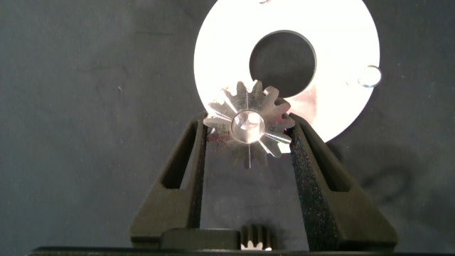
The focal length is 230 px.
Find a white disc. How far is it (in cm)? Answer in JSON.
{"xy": [332, 22], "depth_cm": 16.5}
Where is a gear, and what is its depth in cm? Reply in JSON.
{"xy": [249, 121], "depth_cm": 10.7}
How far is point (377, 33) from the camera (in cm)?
16.3
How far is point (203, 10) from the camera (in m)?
0.18
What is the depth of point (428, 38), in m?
0.17
